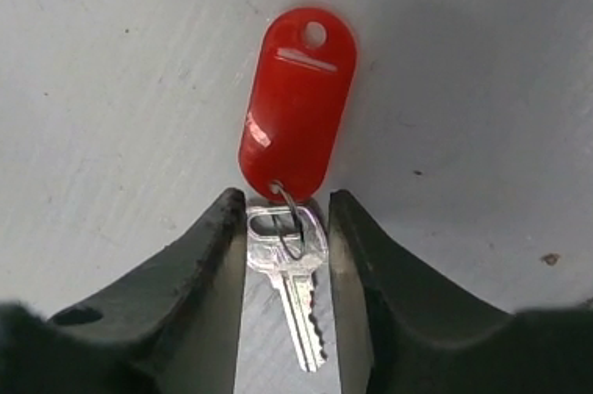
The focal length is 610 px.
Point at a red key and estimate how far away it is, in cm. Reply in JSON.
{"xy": [307, 63], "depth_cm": 13.6}
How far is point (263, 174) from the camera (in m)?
0.147
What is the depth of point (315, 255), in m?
0.158
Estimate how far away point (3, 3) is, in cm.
17.1
